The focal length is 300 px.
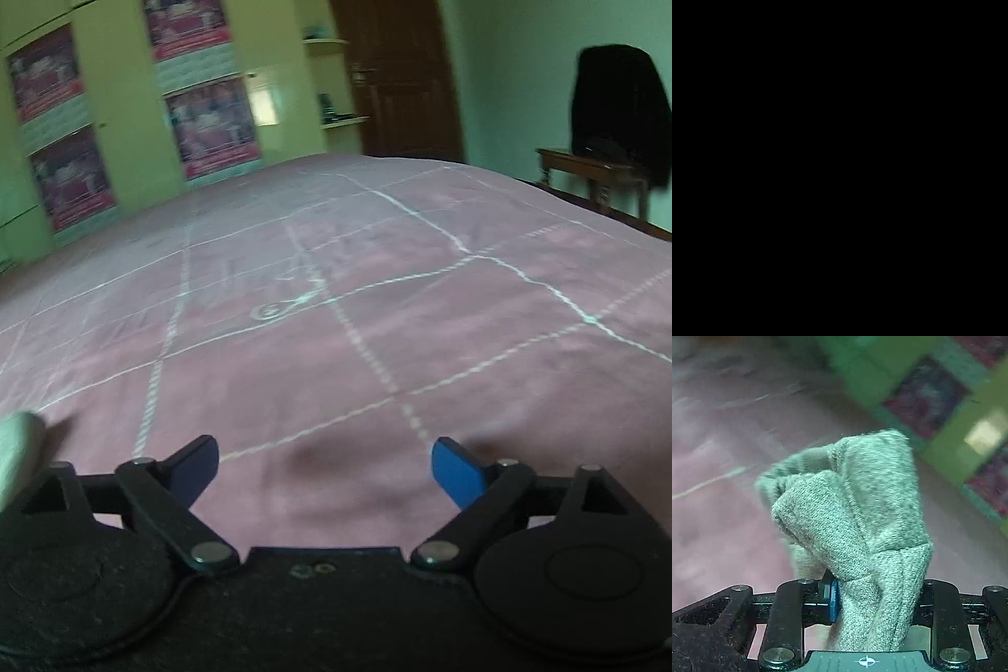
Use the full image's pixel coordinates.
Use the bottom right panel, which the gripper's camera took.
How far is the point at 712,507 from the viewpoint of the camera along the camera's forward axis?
0.278 meters

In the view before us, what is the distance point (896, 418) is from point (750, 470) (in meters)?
1.750

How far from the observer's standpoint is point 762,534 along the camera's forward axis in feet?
0.977

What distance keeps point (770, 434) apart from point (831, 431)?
22.1 cm

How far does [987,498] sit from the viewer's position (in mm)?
2014

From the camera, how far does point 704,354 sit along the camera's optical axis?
1.786 ft

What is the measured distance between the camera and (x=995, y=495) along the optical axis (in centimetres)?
199.4

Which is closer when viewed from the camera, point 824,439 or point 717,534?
point 717,534

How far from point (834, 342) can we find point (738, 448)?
179.5 cm

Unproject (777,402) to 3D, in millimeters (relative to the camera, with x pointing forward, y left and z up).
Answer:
(633, 138, 218)

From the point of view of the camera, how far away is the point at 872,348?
6.048 feet

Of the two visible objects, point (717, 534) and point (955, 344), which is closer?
point (717, 534)

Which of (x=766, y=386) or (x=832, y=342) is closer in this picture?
(x=766, y=386)

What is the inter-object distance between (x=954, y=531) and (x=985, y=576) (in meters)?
0.145

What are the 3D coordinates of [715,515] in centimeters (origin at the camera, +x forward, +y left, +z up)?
(27.2, 11.7, -1.1)

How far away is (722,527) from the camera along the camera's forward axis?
0.873 ft

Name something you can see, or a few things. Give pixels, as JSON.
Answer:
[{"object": "bunched grey pants", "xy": [859, 508]}]

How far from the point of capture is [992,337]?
5.374ft
